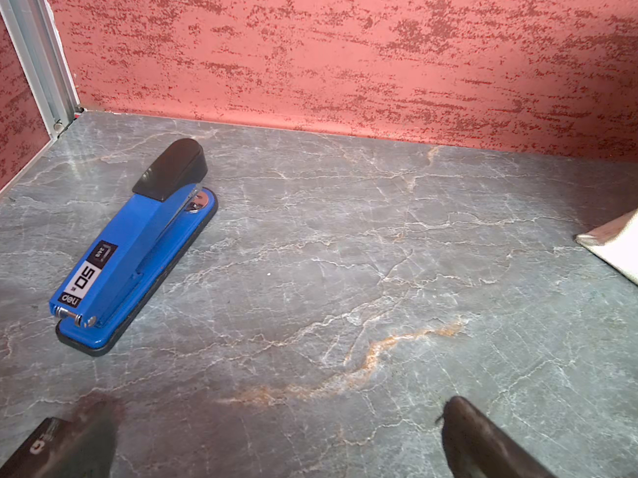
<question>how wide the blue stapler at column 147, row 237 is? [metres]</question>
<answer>0.053</answer>
